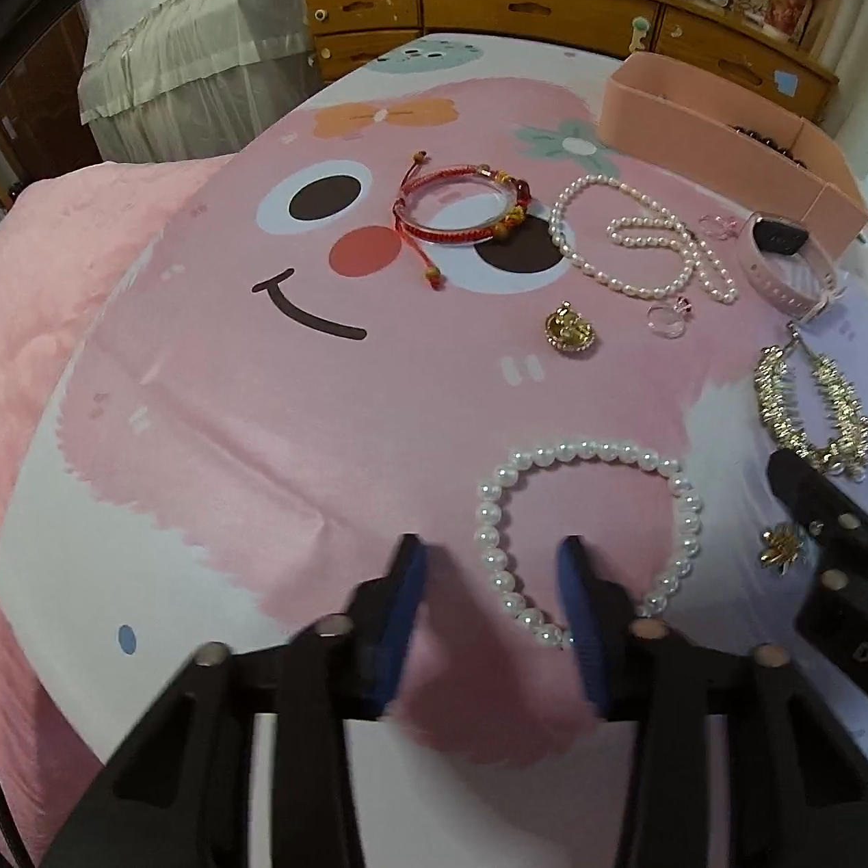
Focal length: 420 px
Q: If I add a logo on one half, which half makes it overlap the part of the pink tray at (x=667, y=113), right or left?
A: Right
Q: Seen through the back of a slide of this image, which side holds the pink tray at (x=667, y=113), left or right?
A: Left
